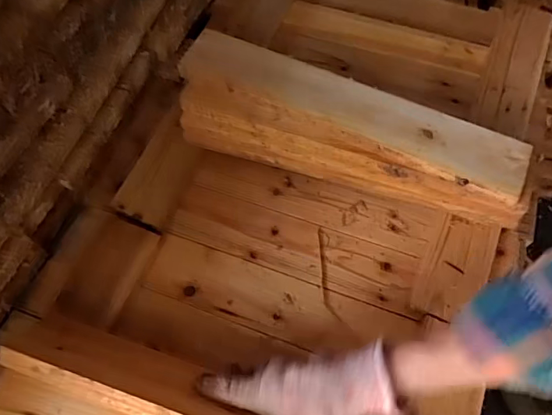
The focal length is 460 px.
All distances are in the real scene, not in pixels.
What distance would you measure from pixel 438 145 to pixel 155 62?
395 millimetres

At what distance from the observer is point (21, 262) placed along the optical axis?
1.667 ft

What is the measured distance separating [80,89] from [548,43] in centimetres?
65.0

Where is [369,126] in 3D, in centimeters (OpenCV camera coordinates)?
(10.3, -8.9, 50.7)

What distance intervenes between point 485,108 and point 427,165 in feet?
0.675

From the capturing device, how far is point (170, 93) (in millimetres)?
672

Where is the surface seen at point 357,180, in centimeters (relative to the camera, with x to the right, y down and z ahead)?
(9.8, -3.2, 54.7)

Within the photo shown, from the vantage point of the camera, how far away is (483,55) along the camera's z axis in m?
0.683

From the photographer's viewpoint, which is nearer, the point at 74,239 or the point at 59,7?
the point at 59,7

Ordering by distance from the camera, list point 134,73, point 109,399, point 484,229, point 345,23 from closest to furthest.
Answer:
point 109,399
point 484,229
point 134,73
point 345,23

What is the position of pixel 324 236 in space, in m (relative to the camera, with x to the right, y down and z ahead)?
(0.058, 0.035, 0.555)

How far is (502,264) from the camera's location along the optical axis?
534mm

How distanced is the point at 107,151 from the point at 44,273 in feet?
0.545

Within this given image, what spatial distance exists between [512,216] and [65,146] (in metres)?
0.509

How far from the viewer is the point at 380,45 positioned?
0.696m

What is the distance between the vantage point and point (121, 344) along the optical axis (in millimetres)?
458

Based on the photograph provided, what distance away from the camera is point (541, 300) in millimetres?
309

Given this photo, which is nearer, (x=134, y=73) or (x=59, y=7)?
(x=59, y=7)

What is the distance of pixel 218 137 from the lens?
0.567m

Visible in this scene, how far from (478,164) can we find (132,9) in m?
0.467

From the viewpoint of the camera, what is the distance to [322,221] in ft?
1.849

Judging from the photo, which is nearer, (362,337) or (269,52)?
(362,337)

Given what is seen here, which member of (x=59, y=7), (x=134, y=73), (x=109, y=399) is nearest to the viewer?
(x=109, y=399)
